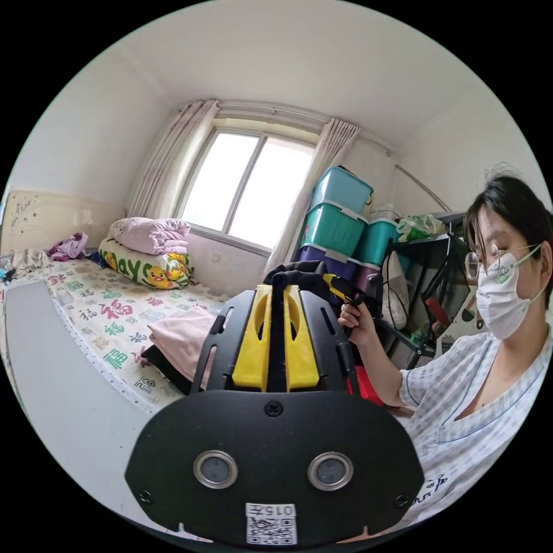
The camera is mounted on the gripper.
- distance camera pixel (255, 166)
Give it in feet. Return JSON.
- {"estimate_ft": 5.8}
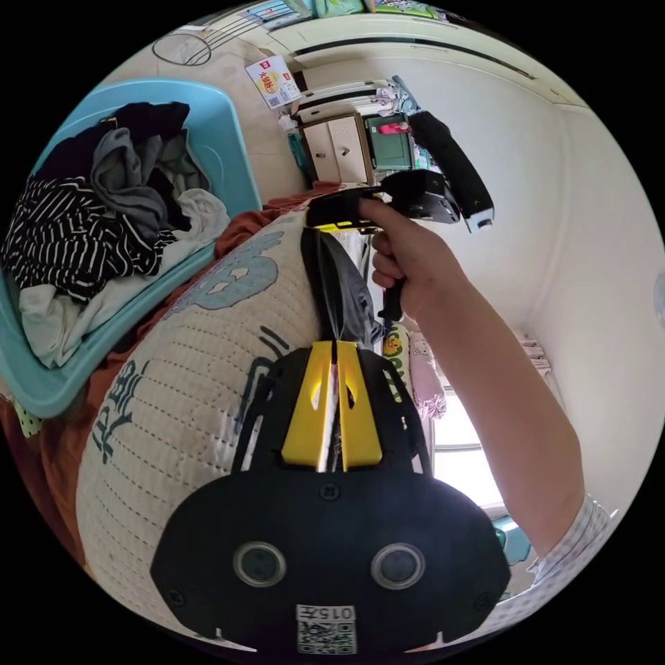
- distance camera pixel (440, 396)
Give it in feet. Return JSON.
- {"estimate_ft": 4.4}
